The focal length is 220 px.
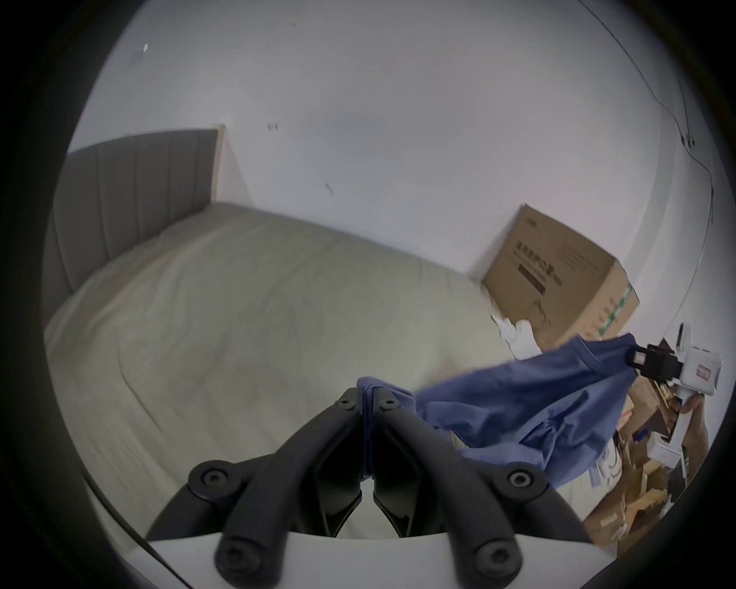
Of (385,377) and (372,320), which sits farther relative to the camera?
(372,320)

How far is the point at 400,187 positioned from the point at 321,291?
621 mm

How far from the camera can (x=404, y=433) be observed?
0.222 feet

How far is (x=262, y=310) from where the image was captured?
439 millimetres

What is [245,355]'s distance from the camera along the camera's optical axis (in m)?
0.34

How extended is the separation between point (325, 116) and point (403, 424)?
3.368 ft

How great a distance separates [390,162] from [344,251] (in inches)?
17.55

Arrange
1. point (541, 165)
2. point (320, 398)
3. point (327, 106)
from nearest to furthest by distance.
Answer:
point (320, 398) < point (327, 106) < point (541, 165)

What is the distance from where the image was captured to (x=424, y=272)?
2.995 ft

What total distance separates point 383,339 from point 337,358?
13.0 centimetres

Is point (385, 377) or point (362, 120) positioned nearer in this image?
point (385, 377)

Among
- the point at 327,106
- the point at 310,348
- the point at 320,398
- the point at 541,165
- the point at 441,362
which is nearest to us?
the point at 320,398

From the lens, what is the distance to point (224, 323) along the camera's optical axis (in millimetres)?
374

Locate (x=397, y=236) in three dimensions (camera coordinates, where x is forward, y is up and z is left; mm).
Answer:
(1011, 284, -140)

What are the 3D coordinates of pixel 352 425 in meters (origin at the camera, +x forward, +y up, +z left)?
(0.077, -0.052, 0.007)

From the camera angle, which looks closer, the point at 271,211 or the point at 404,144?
the point at 404,144

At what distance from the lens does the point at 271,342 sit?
1.273 ft

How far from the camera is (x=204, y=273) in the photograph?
456 mm

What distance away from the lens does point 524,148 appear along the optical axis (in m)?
0.71

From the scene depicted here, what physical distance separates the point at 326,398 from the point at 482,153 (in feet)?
3.58

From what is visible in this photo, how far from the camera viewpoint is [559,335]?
22.84 inches

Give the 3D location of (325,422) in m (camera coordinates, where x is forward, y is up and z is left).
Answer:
(0.074, -0.049, 0.017)

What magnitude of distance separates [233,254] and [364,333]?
1.477 ft
